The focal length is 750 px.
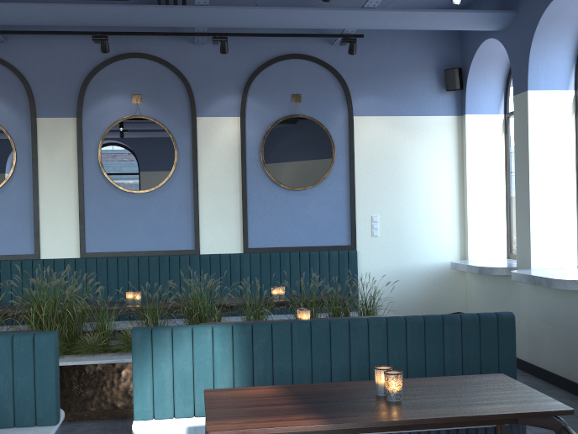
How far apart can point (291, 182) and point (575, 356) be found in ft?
11.8

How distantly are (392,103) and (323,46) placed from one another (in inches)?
40.2

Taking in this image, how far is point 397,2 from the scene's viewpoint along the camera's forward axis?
8.33 meters

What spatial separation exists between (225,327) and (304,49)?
5066 mm

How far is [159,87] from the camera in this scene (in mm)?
8270

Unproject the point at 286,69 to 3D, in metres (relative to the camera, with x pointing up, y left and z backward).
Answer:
(1.67, 0.03, -8.45)

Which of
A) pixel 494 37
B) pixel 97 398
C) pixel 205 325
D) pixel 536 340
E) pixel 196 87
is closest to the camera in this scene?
pixel 205 325

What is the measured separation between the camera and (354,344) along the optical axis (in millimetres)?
4196

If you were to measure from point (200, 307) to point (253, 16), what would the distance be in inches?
108

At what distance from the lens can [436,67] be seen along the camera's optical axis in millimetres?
8679

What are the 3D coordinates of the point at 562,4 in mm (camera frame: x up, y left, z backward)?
(1870, -2411, -6572)

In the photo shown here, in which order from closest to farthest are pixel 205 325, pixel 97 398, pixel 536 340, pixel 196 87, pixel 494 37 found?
pixel 205 325 → pixel 97 398 → pixel 536 340 → pixel 494 37 → pixel 196 87

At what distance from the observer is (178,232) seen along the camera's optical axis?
829cm

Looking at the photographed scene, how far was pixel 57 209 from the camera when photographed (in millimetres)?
8126

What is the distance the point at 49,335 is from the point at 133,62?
4863mm

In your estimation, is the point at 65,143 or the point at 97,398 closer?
the point at 97,398

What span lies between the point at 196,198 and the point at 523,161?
138 inches

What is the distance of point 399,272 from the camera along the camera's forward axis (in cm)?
862

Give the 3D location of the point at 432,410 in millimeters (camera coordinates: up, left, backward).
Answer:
(-771, -573, -2967)

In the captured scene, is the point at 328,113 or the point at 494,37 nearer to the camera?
the point at 494,37

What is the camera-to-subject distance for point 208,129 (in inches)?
328

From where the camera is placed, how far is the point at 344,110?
336 inches

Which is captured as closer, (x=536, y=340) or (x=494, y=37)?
(x=536, y=340)
